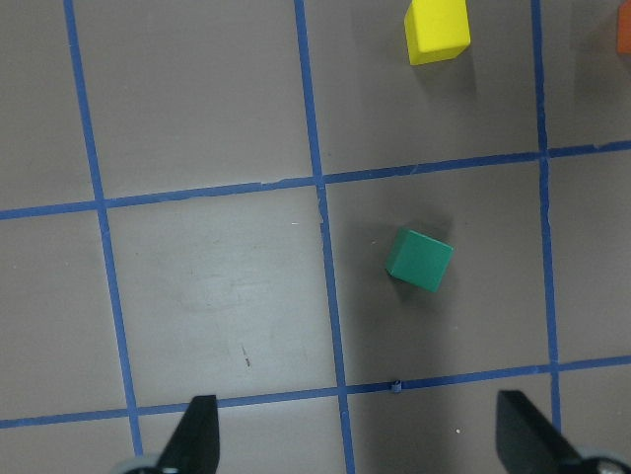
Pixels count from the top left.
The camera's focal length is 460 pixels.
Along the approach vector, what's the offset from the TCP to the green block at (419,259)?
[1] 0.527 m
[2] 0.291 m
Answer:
[2] 0.291 m
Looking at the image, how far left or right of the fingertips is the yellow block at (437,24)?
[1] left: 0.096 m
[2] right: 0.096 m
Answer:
[2] right: 0.096 m
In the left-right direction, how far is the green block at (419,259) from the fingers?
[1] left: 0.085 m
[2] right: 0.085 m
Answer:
[2] right: 0.085 m
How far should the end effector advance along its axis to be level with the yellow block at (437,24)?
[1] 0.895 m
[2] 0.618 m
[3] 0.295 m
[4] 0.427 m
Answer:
[3] 0.295 m
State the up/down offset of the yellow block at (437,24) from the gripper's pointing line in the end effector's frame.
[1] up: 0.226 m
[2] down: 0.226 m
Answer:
[1] up: 0.226 m
